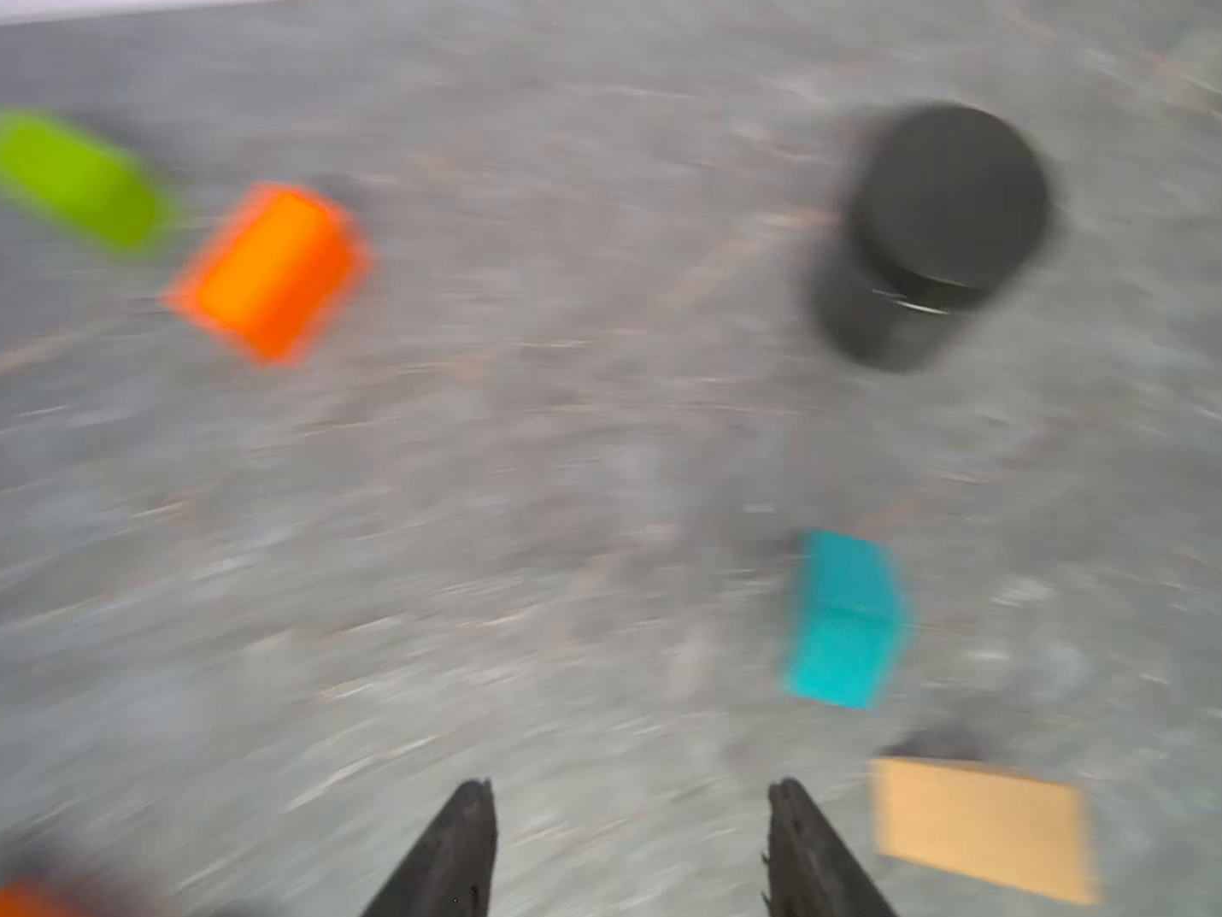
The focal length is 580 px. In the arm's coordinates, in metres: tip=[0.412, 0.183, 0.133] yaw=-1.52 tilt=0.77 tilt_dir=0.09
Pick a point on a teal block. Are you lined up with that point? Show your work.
Teal block: at (850, 603)
Where the gripper would land if it went straight down: (634, 750)
Offset right in the image ≈ 0.072 m
Offset up in the image ≈ 0.045 m
Image right, in the arm's axes = (cos(yaw), sin(yaw)) = (cos(-1.52), sin(-1.52)) = (0.051, -0.999)
Image up, in the arm's axes = (-sin(yaw), cos(yaw)) = (0.999, 0.051)
Move = offset right × image right + offset up × image up = 0.072 × (0.051, -0.999) + 0.045 × (0.999, 0.051) = (0.049, -0.070) m
Goal = tip + move = (0.412, 0.183) + (0.049, -0.070) = (0.461, 0.113) m
Distance to move = √(0.049² + (-0.070)²) = 0.085 m
Lined up (within 0.02 m)? 0.085 ≥ 0.02, so no
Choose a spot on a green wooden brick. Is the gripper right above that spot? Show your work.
Green wooden brick: at (58, 169)
Where the gripper would land if it went straight down: (634, 750)
Offset right in the image ≈ -0.239 m
Offset up in the image ≈ 0.208 m
Image right, in the arm's axes = (cos(yaw), sin(yaw)) = (cos(-1.52), sin(-1.52)) = (0.051, -0.999)
Image up, in the arm's axes = (-sin(yaw), cos(yaw)) = (0.999, 0.051)
Move = offset right × image right + offset up × image up = -0.239 × (0.051, -0.999) + 0.208 × (0.999, 0.051) = (0.196, 0.249) m
Goal = tip + move = (0.412, 0.183) + (0.196, 0.249) = (0.608, 0.432) m
Distance to move = √(0.196² + 0.249²) = 0.317 m
Lined up (within 0.02 m)? 0.317 ≥ 0.02, so no
